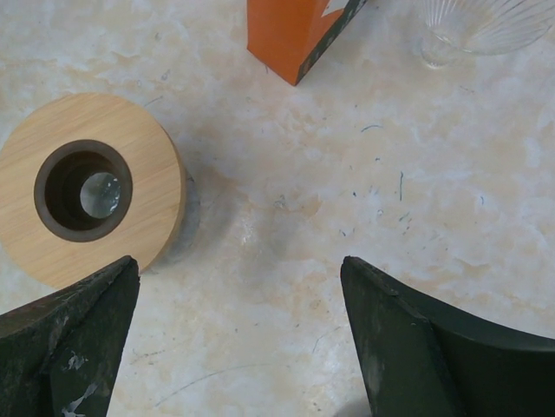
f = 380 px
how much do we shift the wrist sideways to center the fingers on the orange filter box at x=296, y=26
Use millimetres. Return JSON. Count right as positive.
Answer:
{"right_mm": 32}
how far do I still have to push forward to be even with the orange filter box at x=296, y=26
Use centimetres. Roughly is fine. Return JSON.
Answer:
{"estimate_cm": 16}
